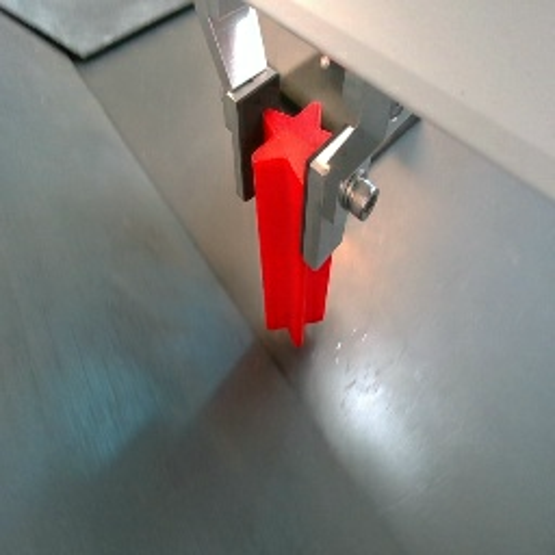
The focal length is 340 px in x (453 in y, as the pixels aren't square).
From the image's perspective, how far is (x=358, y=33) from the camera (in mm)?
74

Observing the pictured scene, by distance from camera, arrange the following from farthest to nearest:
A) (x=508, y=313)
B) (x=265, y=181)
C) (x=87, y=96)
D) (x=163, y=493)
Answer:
(x=87, y=96)
(x=508, y=313)
(x=265, y=181)
(x=163, y=493)

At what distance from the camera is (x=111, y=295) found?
0.160 meters

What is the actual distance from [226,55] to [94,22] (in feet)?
1.130

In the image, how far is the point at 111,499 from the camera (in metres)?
0.102

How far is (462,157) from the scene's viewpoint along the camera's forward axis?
285mm

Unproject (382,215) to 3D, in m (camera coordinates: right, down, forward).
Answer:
(0.086, -0.036, 0.261)

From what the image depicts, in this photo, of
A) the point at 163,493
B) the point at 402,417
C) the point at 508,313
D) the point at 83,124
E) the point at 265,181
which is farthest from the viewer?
the point at 83,124

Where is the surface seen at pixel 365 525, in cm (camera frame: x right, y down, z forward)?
(4.4, 8.7, 15.7)

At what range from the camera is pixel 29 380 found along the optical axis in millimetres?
112

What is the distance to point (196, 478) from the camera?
123 millimetres

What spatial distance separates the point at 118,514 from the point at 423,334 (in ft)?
0.611

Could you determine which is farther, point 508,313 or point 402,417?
point 508,313

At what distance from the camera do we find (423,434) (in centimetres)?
19.0

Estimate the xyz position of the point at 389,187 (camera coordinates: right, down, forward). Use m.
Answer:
(0.095, -0.055, 0.273)

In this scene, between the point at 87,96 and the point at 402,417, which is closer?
the point at 402,417

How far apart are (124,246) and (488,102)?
182mm

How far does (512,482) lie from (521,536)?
0.019m

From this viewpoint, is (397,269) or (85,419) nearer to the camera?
(85,419)

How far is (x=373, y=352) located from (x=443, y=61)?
166 mm

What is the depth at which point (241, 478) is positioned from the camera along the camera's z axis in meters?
0.134

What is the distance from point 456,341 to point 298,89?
219 mm

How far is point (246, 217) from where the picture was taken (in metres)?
0.266
